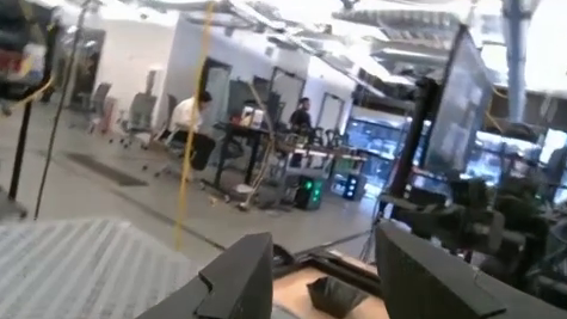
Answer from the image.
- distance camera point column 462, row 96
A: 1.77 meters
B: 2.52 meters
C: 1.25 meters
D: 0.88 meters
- C
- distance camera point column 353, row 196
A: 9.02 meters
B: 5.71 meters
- B
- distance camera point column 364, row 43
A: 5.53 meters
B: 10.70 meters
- A
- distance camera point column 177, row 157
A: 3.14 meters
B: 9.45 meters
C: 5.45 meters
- C
